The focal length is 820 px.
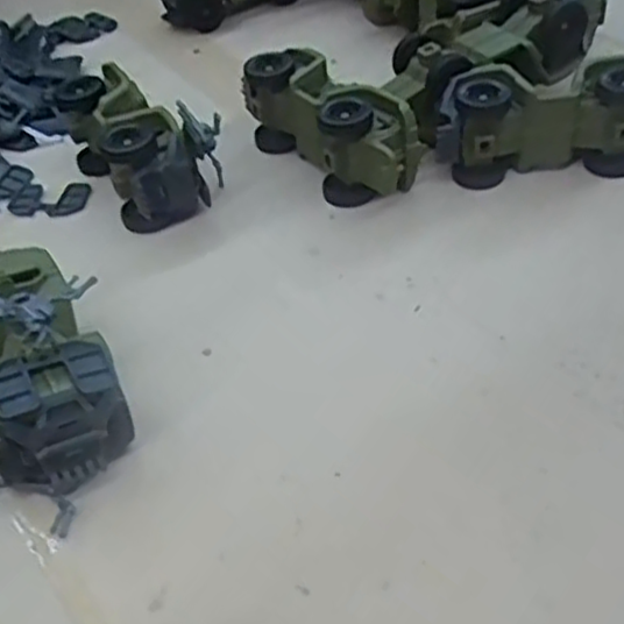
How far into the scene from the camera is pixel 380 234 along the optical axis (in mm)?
653

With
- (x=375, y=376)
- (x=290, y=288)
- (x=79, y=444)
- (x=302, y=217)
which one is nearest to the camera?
(x=79, y=444)

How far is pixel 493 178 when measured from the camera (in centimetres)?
69.9

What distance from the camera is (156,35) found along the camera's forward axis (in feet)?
3.20

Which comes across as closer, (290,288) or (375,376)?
(375,376)

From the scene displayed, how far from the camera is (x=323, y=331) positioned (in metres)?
0.59

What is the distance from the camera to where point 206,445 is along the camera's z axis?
0.51 meters

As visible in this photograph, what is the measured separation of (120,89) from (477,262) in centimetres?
35.0

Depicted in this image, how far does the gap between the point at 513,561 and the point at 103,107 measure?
50.3 centimetres

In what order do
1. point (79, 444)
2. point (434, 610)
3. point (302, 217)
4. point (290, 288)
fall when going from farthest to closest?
point (302, 217) > point (290, 288) > point (79, 444) > point (434, 610)

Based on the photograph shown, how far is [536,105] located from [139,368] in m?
0.38

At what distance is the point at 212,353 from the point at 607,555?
0.29 meters

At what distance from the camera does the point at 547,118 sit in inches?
26.41

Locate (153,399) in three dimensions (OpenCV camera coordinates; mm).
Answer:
(-106, 58, 542)

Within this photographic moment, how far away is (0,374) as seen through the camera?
0.46m

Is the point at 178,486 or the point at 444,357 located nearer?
the point at 178,486

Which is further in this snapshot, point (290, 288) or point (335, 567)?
point (290, 288)

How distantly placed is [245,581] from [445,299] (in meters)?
0.26

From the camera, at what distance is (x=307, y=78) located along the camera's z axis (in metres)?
0.73

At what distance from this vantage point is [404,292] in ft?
2.00

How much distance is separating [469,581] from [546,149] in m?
0.40

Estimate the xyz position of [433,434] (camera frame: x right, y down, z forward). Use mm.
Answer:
(75, 76, 504)

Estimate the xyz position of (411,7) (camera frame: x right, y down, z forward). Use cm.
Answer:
(10.3, -31.4, 86.1)
